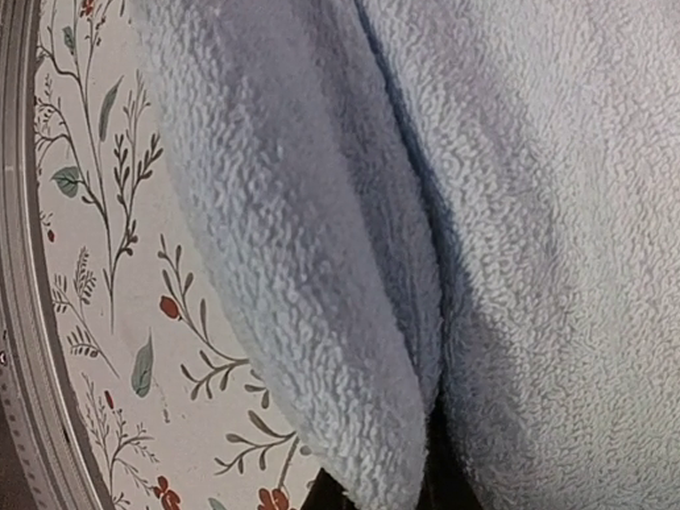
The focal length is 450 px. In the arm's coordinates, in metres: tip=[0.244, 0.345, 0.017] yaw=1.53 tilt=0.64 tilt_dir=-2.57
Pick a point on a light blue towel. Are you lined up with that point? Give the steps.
Light blue towel: at (588, 52)
Spot straight below the gripper: (401, 423)
Gap right in the image ≈ 0.046 m
Gap up in the image ≈ 0.082 m
Image right, in the arm's axes = (cos(yaw), sin(yaw)) = (cos(1.53), sin(1.53)) = (0.041, 0.999)
Image up, in the arm's axes = (-sin(yaw), cos(yaw)) = (-0.999, 0.041)
Move = gap right × image right + gap up × image up = 0.046 × (0.041, 0.999) + 0.082 × (-0.999, 0.041) = (-0.080, 0.049) m
Target = tip + move = (0.244, 0.345) + (-0.080, 0.049) = (0.164, 0.394) m
Distance to move = √((-0.080)² + 0.049²) = 0.094 m
Lined up (within 0.02 m)? 0.094 ≥ 0.02, so no
